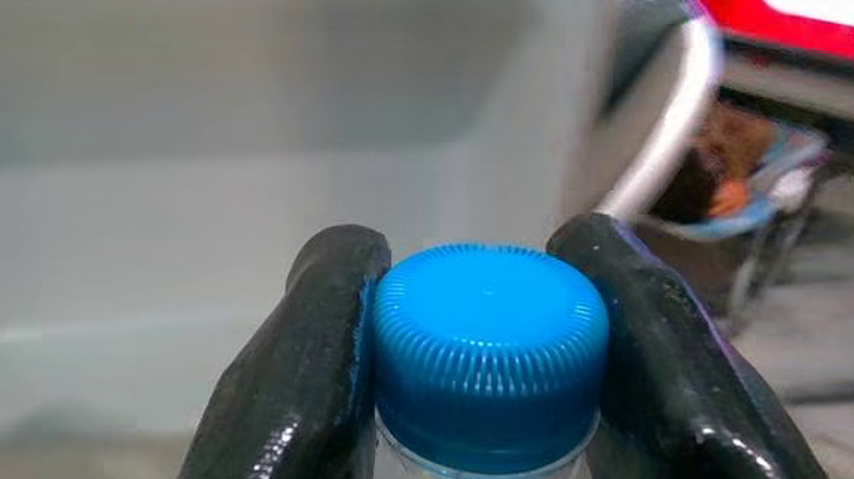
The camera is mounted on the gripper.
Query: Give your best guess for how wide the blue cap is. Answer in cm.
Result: 2.7
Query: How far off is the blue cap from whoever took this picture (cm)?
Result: 6.6
